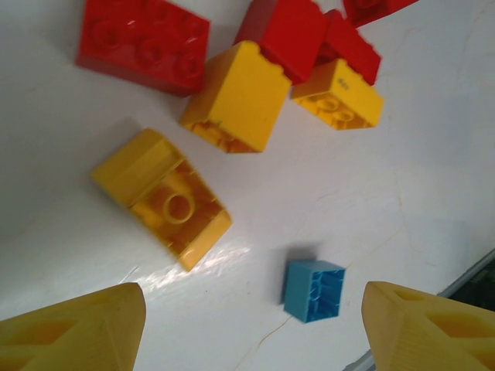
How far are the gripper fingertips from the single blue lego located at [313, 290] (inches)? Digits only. 4.4
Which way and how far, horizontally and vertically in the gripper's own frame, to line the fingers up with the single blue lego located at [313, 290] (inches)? right by 1.6, then down by 2.8
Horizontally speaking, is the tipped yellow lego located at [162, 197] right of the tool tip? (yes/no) no
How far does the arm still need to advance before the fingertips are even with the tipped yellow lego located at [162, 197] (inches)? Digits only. 1.7
